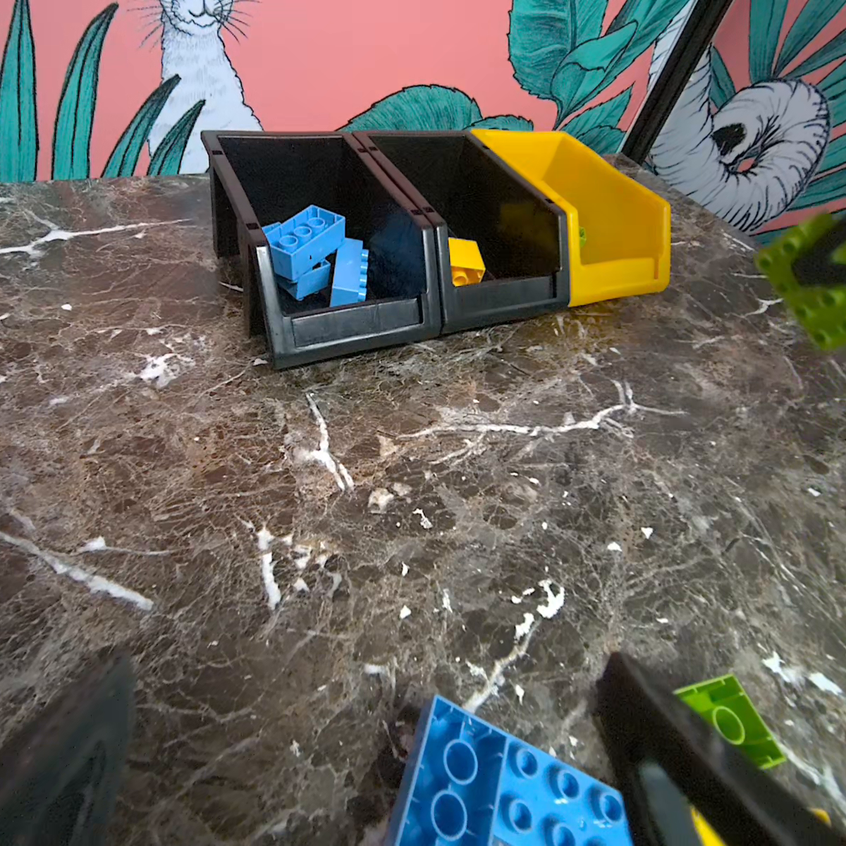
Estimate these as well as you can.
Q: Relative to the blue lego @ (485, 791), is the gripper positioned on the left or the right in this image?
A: left
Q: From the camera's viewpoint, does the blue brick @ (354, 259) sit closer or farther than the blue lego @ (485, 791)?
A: farther
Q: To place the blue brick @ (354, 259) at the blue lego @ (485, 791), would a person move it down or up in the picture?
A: down
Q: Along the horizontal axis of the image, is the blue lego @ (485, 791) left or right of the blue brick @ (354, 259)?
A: right
